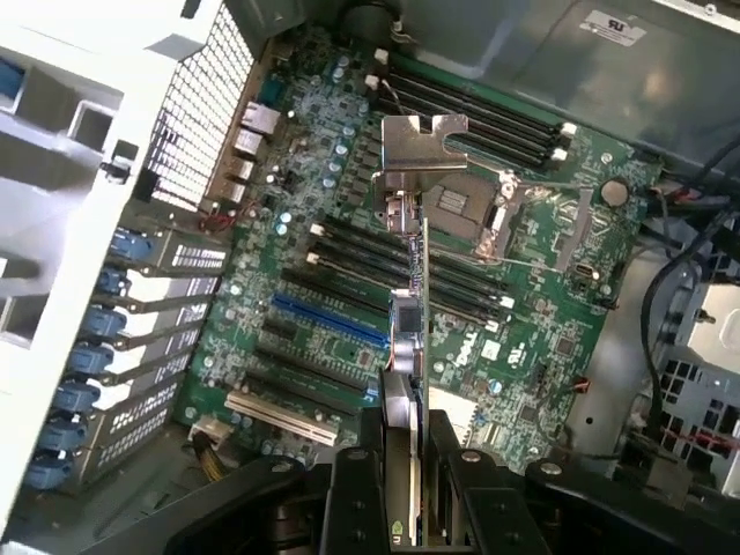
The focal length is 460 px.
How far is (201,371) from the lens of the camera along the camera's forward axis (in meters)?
0.347

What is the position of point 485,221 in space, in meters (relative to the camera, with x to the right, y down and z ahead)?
(0.087, -0.046, 0.341)

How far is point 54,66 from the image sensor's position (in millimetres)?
362

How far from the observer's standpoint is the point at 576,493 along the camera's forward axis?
0.298 ft

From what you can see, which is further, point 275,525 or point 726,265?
point 726,265

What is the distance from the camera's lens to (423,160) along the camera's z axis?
0.440 feet

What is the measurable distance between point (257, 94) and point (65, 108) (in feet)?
0.528

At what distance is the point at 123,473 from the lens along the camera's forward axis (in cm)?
27.3

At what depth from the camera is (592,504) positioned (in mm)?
88

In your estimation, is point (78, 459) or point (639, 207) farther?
point (639, 207)

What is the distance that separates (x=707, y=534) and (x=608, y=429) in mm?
319

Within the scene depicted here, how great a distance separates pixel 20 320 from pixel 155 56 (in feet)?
0.797

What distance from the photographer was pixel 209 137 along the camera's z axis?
0.281 metres

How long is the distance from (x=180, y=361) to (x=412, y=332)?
0.235 metres

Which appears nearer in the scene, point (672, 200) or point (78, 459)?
point (78, 459)

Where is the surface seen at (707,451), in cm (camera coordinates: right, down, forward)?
(21.4, 10.7, 28.5)

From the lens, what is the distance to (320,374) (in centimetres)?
33.9

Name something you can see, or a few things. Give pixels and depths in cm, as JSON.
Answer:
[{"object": "gpu", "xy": [413, 330], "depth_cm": 14.8}]
